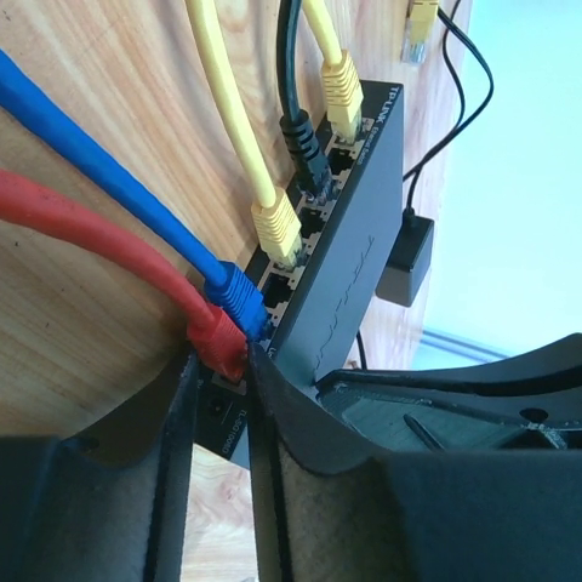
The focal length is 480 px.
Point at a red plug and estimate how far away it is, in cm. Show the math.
Pixel: (220, 342)
Edge pixels: (203, 362), (237, 327)
Span in pixels = sqrt((237 - 203)^2 + (362 - 327)^2) = 49 px
Actual span ≈ 1.4 cm
Distance = focal length * actual span / span in pixels = 480 * 1.4 / 49 = 13.7 cm
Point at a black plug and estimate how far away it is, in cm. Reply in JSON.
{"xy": [408, 263], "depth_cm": 33.3}
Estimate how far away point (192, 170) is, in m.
0.13
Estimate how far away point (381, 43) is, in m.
0.23
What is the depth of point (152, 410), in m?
0.09
